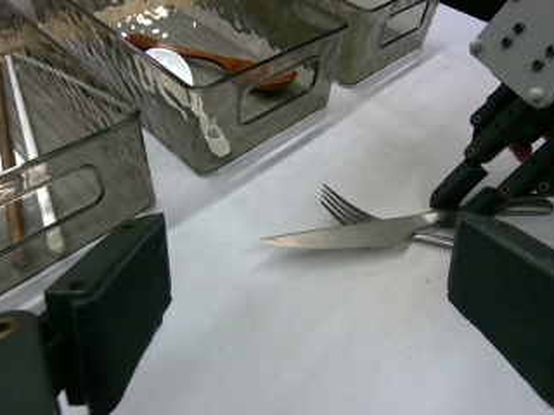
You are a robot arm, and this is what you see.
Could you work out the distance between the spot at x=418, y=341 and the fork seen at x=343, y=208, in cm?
10.0 centimetres.
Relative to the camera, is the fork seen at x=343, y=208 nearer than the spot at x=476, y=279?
No.
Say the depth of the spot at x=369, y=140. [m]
0.327 metres.
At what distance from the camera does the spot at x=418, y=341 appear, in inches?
8.5 inches.
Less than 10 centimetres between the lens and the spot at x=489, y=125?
No.
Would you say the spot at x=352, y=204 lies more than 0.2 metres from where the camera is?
Yes.
